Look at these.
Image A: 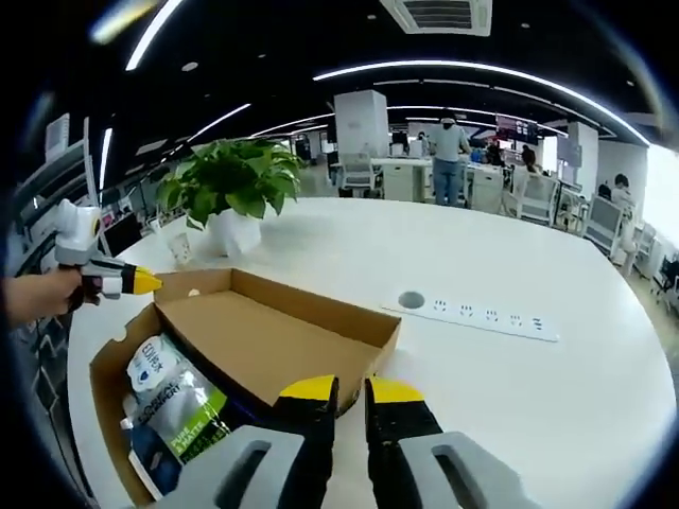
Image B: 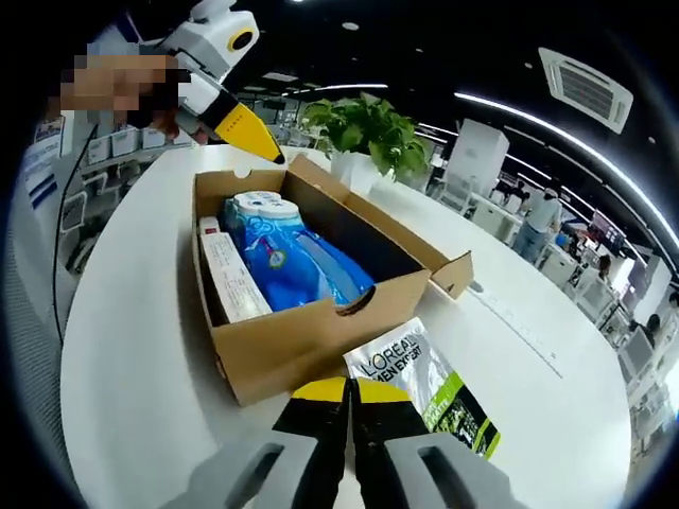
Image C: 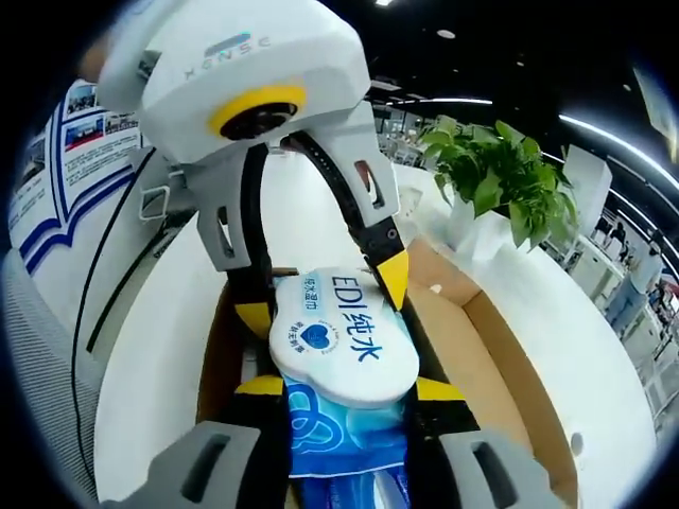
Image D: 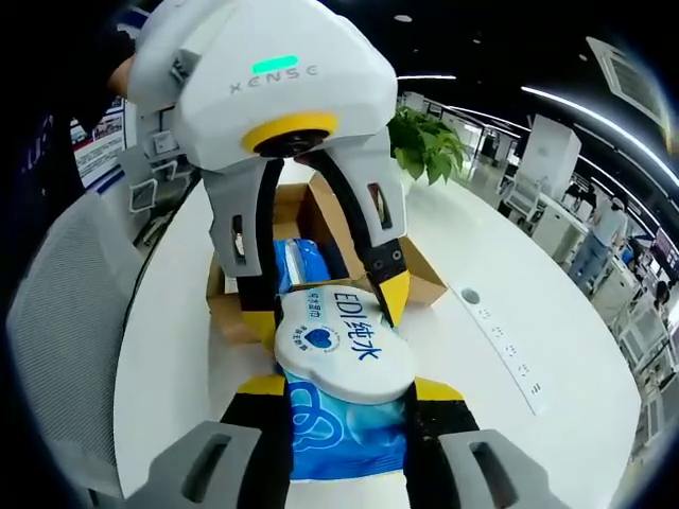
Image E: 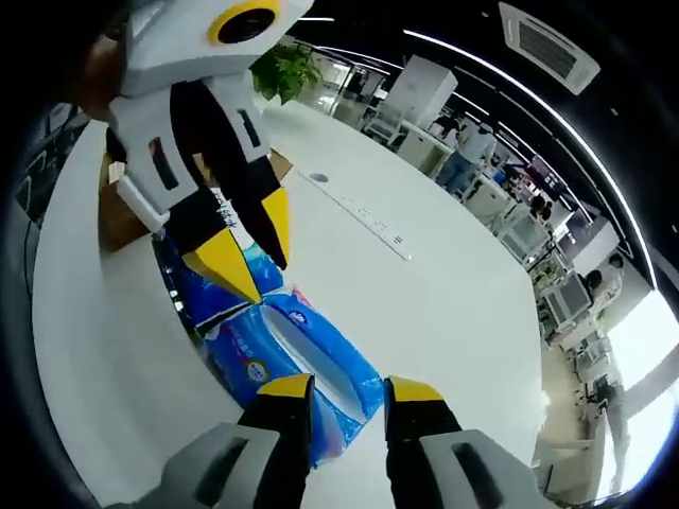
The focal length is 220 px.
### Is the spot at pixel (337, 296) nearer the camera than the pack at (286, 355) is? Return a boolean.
False

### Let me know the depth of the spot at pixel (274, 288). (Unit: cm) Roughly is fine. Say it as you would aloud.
Twenty-one centimetres

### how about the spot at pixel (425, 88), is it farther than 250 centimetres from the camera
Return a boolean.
True

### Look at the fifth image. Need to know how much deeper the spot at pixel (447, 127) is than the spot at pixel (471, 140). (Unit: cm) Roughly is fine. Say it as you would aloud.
Two hundred twenty-five centimetres

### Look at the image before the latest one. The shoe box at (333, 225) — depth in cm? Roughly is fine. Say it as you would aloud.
Thirty-two centimetres

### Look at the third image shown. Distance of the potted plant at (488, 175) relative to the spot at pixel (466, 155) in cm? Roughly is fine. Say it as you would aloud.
Eight centimetres

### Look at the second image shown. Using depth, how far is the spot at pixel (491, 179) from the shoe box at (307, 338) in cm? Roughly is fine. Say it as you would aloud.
Five hundred fifty-three centimetres

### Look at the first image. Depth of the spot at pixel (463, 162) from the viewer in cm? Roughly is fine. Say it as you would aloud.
Two hundred twelve centimetres

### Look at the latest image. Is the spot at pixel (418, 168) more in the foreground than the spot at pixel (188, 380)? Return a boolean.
False

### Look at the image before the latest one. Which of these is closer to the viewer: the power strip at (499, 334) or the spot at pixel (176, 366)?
The spot at pixel (176, 366)

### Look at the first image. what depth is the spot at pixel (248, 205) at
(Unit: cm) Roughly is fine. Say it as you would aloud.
Forty-four centimetres

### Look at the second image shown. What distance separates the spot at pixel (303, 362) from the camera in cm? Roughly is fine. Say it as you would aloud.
Thirteen centimetres

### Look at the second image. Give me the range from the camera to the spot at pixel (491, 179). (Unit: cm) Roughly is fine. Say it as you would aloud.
Four hundred five centimetres

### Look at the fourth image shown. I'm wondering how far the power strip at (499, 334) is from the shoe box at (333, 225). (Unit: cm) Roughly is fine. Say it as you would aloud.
Thirty-three centimetres

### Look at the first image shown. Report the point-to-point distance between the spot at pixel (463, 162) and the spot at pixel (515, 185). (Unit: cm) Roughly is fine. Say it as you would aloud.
Seventy centimetres

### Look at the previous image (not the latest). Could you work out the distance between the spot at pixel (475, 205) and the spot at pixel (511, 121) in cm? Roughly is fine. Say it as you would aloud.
Five hundred sixty centimetres

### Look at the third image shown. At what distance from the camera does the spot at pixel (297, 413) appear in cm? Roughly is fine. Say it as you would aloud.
Eight centimetres

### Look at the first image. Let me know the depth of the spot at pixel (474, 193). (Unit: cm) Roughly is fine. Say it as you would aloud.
Two hundred forty-two centimetres

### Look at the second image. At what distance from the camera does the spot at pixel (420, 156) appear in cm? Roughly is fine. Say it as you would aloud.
Fifty-four centimetres

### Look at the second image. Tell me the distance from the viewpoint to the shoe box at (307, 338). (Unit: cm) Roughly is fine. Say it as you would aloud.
Twelve centimetres

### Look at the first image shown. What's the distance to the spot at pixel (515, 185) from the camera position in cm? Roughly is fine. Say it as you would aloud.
One hundred ninety-six centimetres

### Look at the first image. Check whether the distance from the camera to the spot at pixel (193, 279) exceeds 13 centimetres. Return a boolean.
True

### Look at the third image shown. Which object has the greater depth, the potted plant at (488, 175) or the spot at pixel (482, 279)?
The spot at pixel (482, 279)

